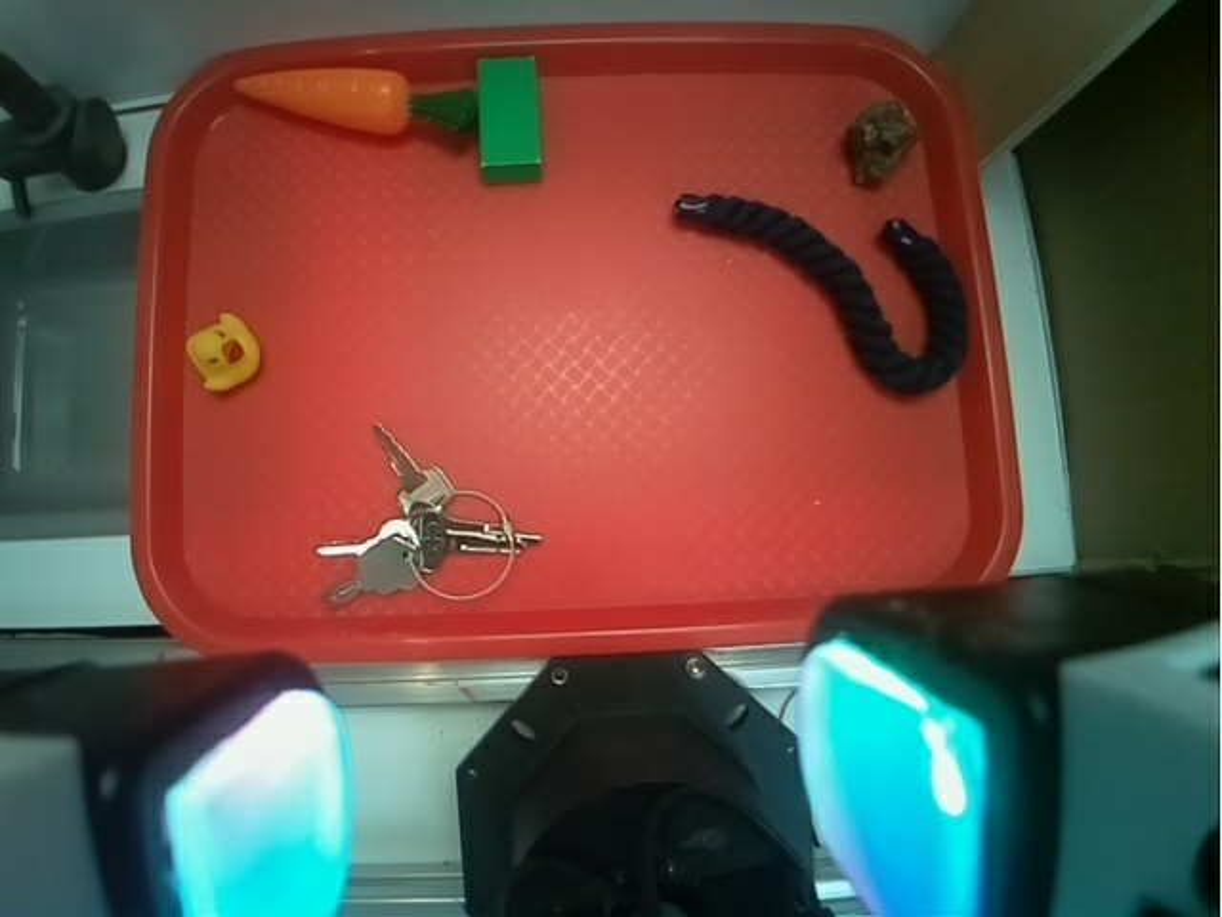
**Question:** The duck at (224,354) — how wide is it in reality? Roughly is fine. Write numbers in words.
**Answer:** three centimetres

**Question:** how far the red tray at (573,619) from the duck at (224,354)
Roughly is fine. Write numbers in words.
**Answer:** twenty centimetres

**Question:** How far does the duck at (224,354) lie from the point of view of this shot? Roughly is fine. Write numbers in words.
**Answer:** twenty-eight centimetres

